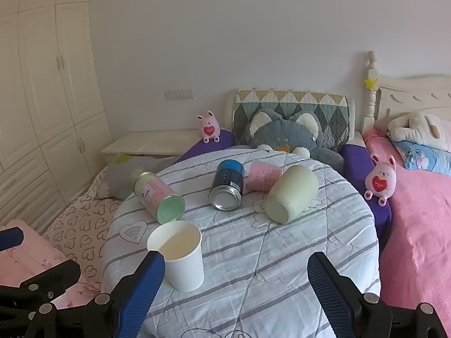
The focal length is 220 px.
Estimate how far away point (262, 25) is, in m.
1.000
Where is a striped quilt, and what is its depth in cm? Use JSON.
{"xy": [256, 317], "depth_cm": 25.0}
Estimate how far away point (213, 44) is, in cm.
116.5
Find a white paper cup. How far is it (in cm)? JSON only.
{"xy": [177, 240], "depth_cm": 28.4}
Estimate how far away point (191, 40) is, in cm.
118.5
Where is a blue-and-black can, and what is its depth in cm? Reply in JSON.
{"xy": [226, 192], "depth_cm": 40.9}
